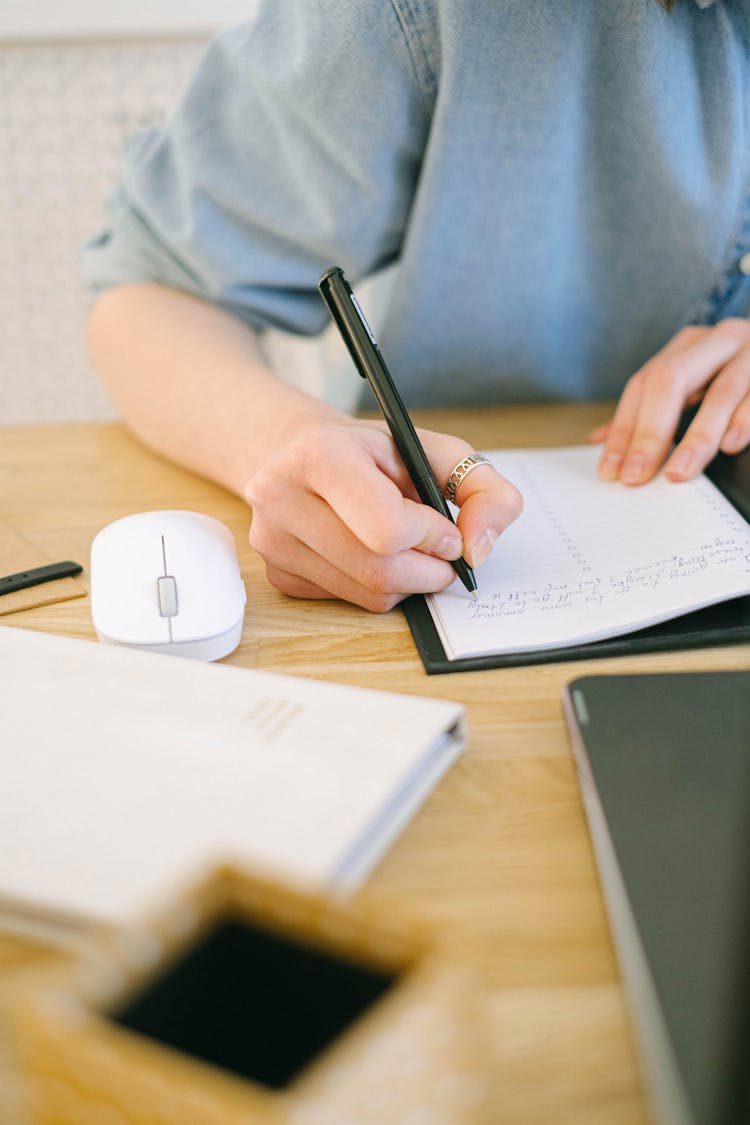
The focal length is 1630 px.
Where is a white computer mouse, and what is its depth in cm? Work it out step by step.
Pixel: (168, 585)
Opposite edges: (91, 545), (242, 623)
Size in pixels = √((242 − 91)² + (623 − 545)²) = 170 px
Real size ≈ 6.4 cm
Distance = focal length × real size / size in pixels = 1630 × 6.4 / 170 = 61.4 cm
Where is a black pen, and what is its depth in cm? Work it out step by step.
Pixel: (386, 396)
Opposite edges: (327, 270), (476, 592)
Size in pixels = √((476 − 327)² + (592 − 270)²) = 355 px
Real size ≈ 14.1 cm
Distance = focal length × real size / size in pixels = 1630 × 14.1 / 355 = 64.7 cm
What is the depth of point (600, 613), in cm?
61.5
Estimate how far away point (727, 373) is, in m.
0.76
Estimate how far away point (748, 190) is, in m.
0.83
